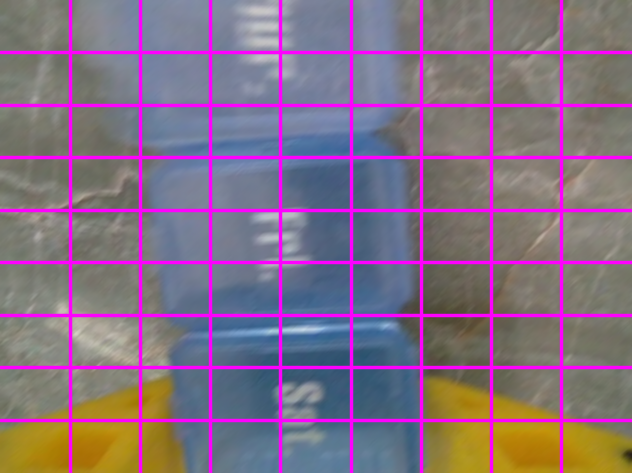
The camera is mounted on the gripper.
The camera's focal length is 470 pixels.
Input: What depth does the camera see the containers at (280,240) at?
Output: 7.5 centimetres.
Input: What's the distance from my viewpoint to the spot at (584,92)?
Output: 8.6 centimetres.
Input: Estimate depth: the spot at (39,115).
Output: 9.7 centimetres.
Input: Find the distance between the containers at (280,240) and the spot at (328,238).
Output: 0.7 centimetres.
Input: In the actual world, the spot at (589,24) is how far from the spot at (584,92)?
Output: 1.2 centimetres.
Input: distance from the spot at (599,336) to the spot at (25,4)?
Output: 13.3 centimetres.
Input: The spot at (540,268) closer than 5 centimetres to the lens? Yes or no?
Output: No.
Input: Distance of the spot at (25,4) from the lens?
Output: 9.4 centimetres.
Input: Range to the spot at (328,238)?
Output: 7.4 centimetres.
